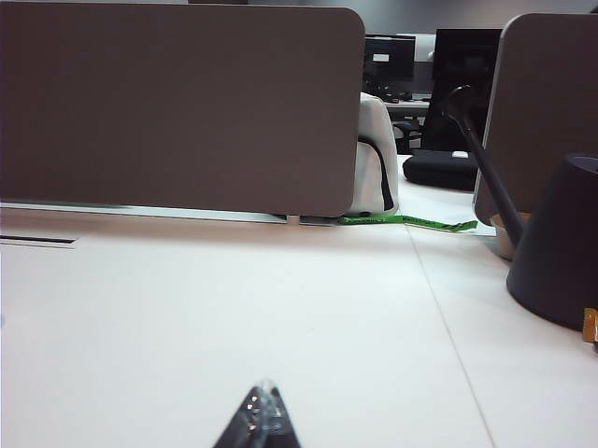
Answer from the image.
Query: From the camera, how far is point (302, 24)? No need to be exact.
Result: 0.61 m
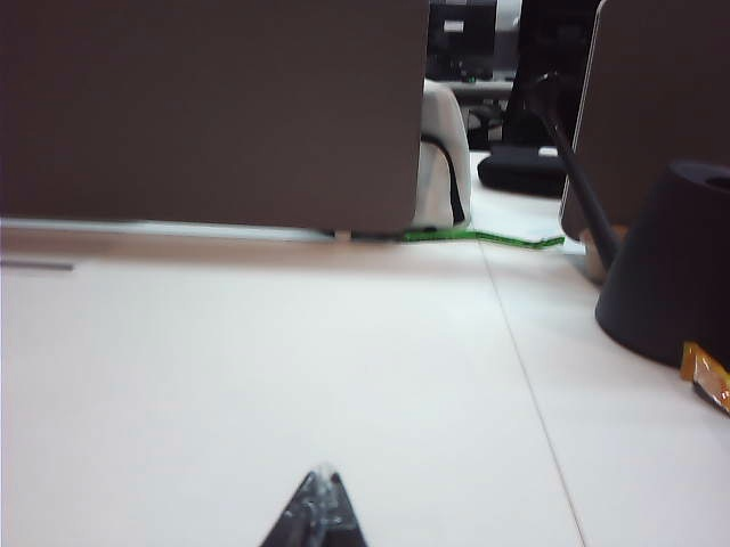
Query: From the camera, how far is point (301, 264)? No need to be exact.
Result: 0.66 m
